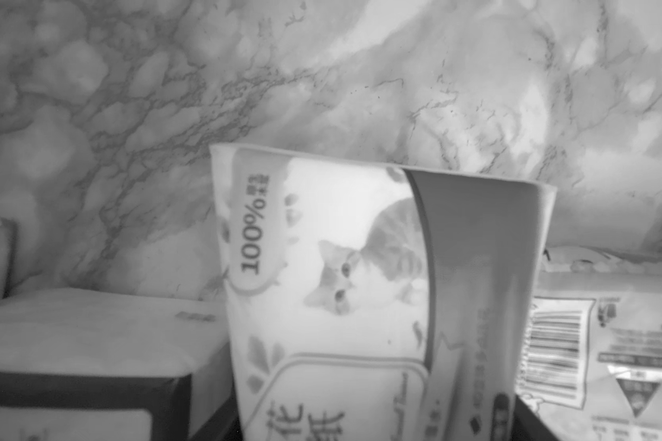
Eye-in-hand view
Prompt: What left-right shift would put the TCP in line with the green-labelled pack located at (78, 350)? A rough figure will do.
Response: 91 mm left

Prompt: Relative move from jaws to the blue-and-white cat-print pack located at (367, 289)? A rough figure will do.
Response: 0 mm left; 46 mm up; 12 mm back

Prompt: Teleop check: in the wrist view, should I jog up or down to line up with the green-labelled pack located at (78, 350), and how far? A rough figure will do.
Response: 17 mm up

